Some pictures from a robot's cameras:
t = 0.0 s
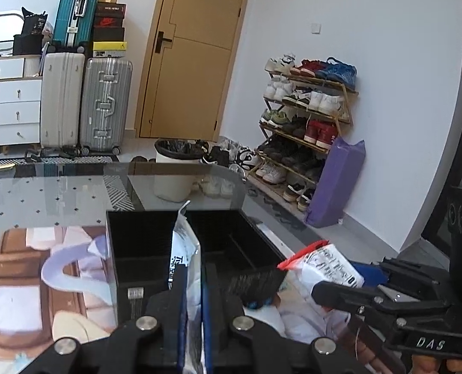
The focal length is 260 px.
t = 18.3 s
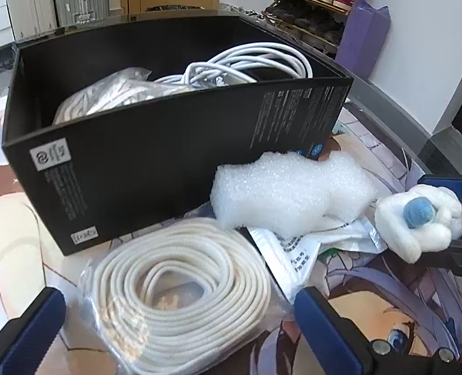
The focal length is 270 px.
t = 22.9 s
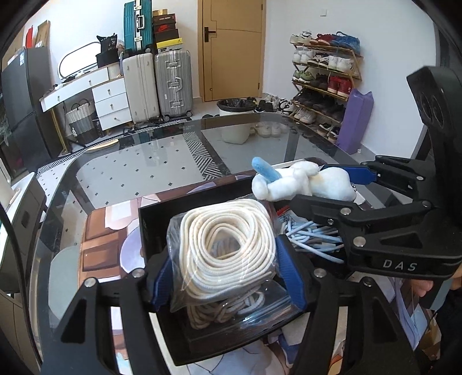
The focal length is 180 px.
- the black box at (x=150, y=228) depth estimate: 0.14 metres
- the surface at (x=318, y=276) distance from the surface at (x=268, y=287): 0.05 metres
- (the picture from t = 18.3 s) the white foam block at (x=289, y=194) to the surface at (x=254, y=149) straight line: 0.03 metres
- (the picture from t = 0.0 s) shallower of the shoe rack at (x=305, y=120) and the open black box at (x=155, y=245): The open black box
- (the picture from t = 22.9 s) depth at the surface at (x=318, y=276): 0.07 metres
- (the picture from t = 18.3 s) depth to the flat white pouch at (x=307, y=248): 0.13 metres
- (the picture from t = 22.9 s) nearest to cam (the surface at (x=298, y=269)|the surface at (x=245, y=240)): The surface at (x=298, y=269)
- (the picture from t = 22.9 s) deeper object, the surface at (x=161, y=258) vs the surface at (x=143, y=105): The surface at (x=143, y=105)
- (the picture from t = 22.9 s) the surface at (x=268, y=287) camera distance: 0.11 metres
